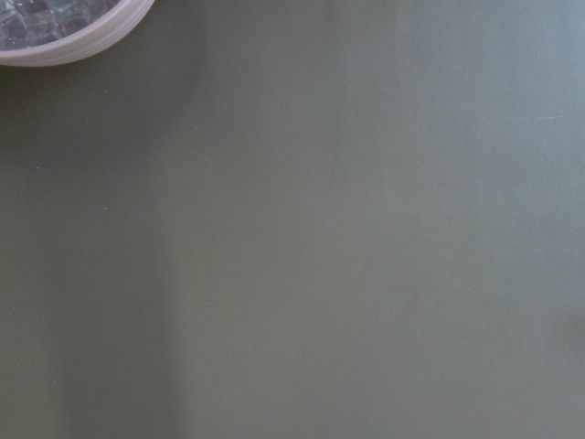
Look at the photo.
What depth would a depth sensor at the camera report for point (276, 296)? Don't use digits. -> Thirty-four centimetres.
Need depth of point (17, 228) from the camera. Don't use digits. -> Thirty-two centimetres.
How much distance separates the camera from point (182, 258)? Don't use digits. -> Thirty-three centimetres.
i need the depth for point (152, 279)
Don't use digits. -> Thirty-three centimetres.
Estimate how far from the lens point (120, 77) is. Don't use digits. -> Thirty-two centimetres.
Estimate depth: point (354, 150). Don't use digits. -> Thirty-four centimetres.
